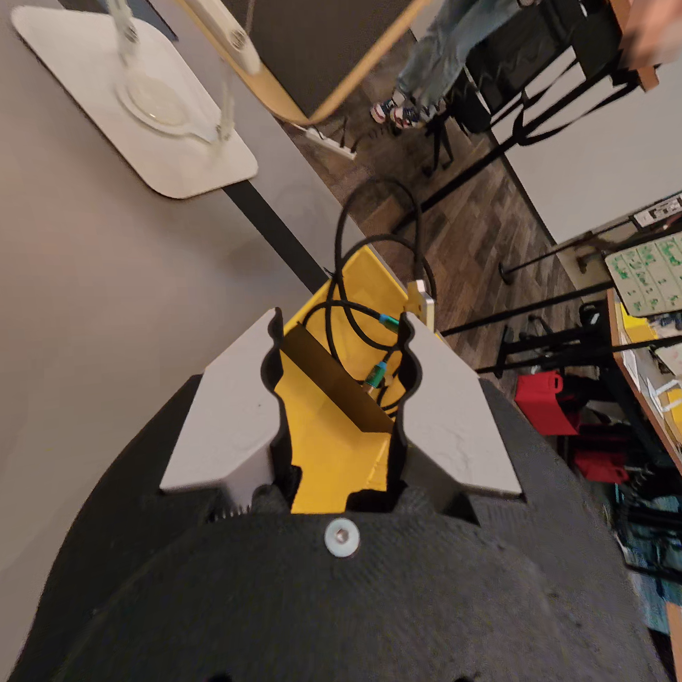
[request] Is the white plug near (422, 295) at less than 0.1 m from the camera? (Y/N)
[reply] N
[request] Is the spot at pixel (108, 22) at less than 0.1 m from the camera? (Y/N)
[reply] N
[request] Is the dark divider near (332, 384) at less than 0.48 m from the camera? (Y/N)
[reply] Y
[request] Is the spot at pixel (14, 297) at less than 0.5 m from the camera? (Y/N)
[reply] Y
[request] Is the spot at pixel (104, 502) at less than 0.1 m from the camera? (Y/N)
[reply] Y
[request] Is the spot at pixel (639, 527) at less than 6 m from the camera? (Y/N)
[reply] Y
